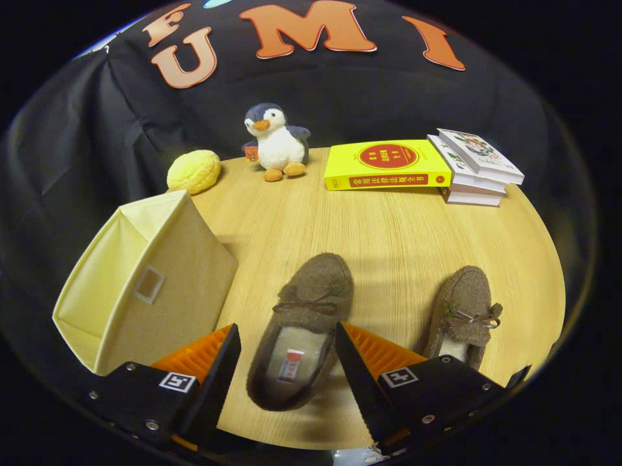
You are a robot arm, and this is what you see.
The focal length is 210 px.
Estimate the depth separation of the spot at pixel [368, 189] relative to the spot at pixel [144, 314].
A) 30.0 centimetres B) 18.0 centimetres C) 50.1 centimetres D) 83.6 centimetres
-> A)
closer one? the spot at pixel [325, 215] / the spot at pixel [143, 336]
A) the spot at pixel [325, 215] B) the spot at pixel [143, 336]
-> B)
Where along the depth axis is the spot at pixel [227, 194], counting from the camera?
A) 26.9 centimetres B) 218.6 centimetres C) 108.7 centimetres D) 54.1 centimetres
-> D)
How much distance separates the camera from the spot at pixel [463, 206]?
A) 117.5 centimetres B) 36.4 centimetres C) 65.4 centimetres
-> B)
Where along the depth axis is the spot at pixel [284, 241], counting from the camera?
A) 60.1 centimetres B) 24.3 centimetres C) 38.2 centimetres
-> C)
